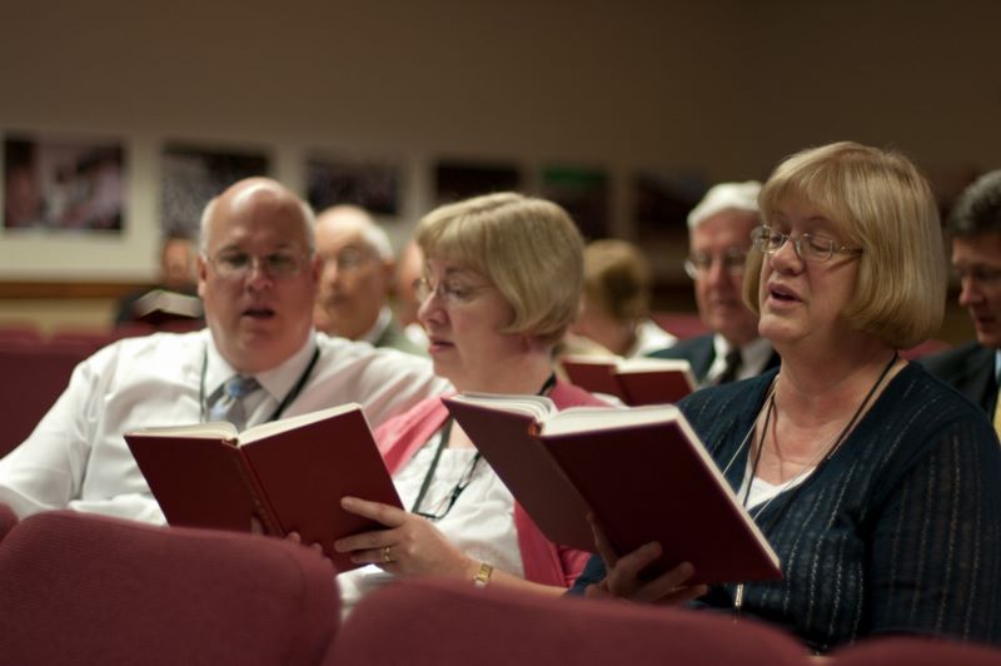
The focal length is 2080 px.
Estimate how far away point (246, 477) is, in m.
2.554
